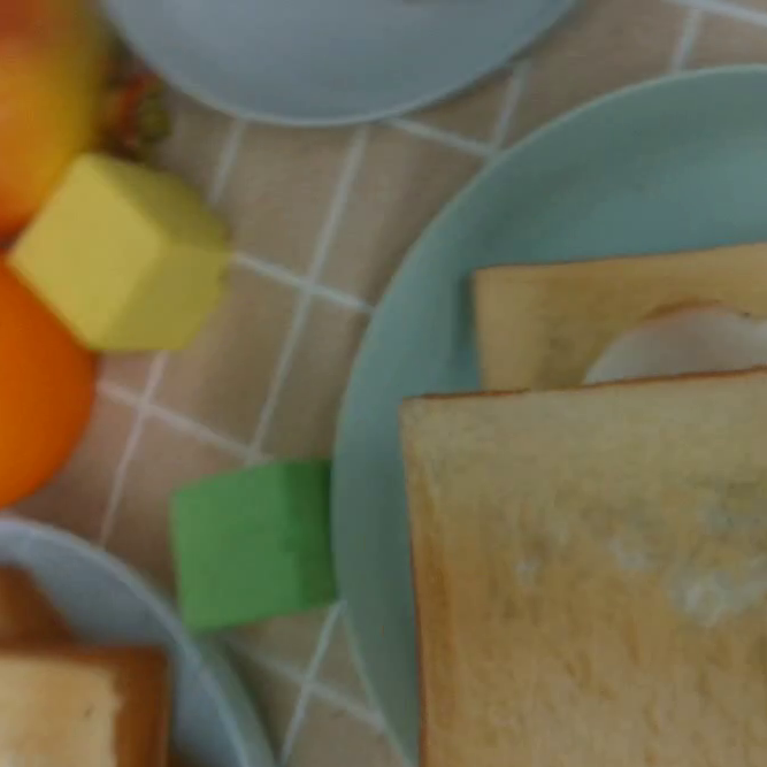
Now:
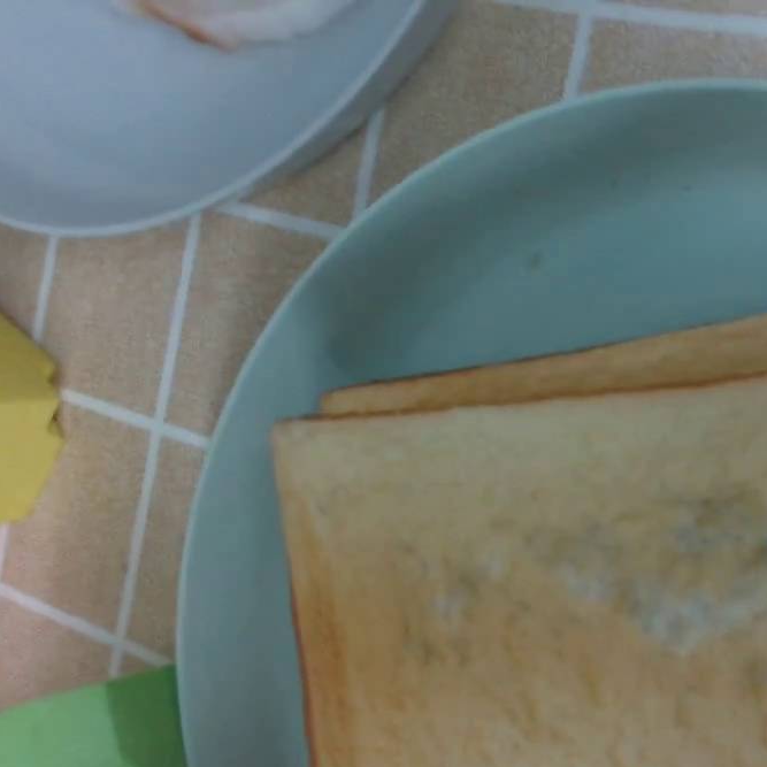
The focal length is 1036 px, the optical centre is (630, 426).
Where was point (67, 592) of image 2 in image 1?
[211, 412]
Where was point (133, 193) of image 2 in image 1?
[327, 99]
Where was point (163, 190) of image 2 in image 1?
[354, 98]
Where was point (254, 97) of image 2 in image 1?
[428, 38]
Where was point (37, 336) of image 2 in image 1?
[213, 204]
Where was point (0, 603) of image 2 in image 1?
[149, 419]
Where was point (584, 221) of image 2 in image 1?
[684, 155]
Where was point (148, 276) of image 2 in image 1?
[316, 168]
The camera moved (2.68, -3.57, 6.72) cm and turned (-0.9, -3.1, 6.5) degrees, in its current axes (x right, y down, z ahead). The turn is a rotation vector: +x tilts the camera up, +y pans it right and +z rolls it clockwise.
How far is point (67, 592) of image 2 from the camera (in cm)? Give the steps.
Same point in image 1: (211, 412)
Lens distortion: small
With the camera's turn undone = (211, 412) rotated by (0.9, 3.1, -6.5) degrees = (275, 440)
Parallax in x = 275 - 67 = 208 px
Pixels from centre = 275 - 630 = -355 px
Depth = (focal length * move right - pixels from centre * move ahead) / parallax = (1036 * 2.68 - (-355) * 6.72) / 208 = (2776.48 - (-2385.6)) / 208 = 5162.08 / 208 = 24.8 cm
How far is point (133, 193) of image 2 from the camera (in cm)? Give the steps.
Same point in image 1: (327, 99)
Lens distortion: small
With the camera's turn undone = (327, 99) rotated by (0.9, 3.1, -6.5) degrees = (350, 119)
Parallax in x = 350 - 133 = 217 px
Pixels from centre = 350 - 630 = -280 px
Depth = (focal length * move right - pixels from centre * move ahead) / parallax = (1036 * 2.68 - (-280) * 6.72) / 217 = (2776.48 - (-1881.6)) / 217 = 4658.08 / 217 = 21.5 cm
